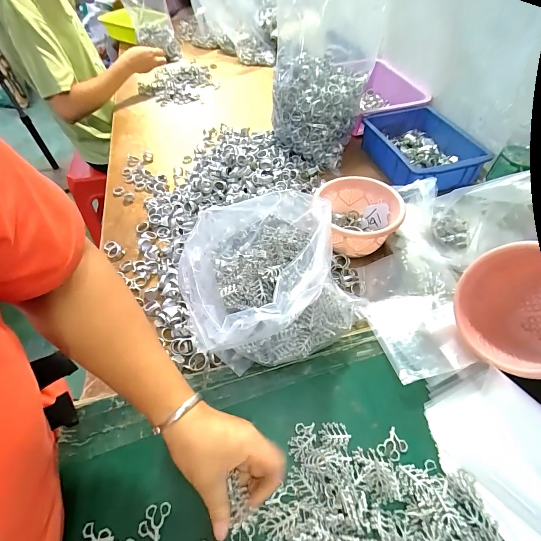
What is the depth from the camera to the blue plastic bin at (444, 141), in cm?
68.6
